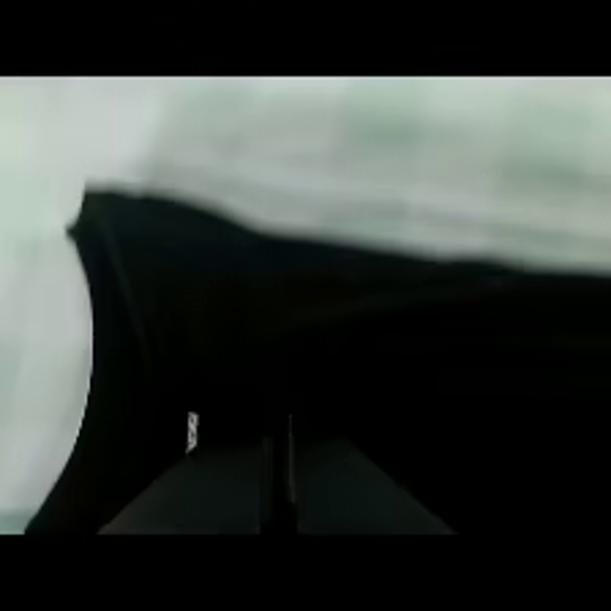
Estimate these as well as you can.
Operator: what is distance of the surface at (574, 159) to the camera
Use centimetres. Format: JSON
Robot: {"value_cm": 30.5}
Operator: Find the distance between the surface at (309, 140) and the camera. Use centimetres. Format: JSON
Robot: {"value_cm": 29.5}
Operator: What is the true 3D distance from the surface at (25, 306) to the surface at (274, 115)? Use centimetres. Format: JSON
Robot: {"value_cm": 14.0}
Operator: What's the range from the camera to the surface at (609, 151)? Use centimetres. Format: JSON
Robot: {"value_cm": 30.7}
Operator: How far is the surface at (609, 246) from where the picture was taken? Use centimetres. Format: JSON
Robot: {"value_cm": 30.4}
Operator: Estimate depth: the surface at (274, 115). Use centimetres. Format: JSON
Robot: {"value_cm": 29.3}
